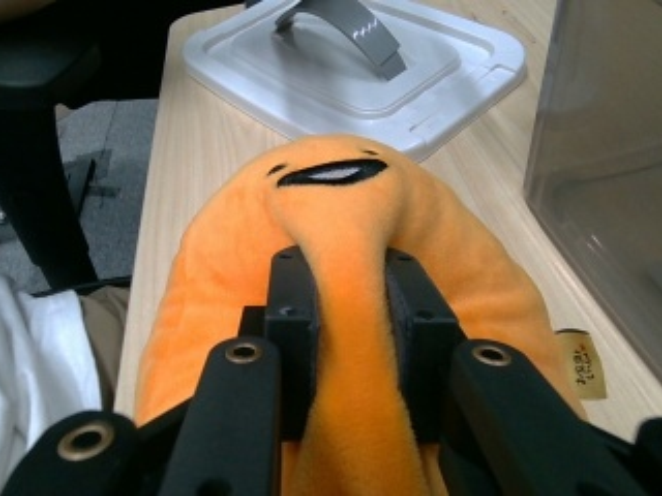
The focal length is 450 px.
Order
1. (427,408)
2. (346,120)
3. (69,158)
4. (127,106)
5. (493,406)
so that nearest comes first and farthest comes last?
(493,406)
(427,408)
(346,120)
(69,158)
(127,106)

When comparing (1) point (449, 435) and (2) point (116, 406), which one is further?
(2) point (116, 406)

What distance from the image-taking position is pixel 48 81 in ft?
0.940

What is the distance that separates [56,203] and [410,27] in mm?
362

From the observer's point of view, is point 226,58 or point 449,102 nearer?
point 449,102

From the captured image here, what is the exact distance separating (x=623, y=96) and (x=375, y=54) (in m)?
0.179

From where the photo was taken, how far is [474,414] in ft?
0.203

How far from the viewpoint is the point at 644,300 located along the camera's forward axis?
0.176 metres

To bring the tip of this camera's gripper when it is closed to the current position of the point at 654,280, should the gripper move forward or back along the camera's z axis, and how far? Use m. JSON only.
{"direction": "forward", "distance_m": 0.054}

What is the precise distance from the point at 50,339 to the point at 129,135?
136.3cm

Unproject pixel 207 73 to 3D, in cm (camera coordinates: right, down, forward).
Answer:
(-9.5, -13.4, 33.8)

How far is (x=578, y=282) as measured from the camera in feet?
0.699

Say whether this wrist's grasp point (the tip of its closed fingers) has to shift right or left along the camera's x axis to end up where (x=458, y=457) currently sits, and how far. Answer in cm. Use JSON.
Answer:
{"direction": "right", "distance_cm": 1.9}

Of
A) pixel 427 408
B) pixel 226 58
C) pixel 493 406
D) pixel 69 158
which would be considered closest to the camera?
pixel 493 406

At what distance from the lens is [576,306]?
20.5 centimetres

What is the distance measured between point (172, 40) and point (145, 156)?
3.593 feet

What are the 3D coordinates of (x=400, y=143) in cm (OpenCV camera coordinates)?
(4.0, -6.1, 26.7)

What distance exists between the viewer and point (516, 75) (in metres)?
0.307

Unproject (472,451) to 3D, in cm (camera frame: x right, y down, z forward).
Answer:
(2.0, 3.0, 6.7)

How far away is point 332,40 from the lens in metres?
0.347

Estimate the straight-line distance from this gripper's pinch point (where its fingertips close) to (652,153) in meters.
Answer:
0.115

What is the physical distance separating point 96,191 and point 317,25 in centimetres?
118.2

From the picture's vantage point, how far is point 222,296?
0.093m

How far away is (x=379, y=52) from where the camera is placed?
30.2 cm

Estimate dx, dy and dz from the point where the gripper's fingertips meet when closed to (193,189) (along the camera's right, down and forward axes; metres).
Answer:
(-0.086, -0.043, 0.162)

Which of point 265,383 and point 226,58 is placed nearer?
point 265,383
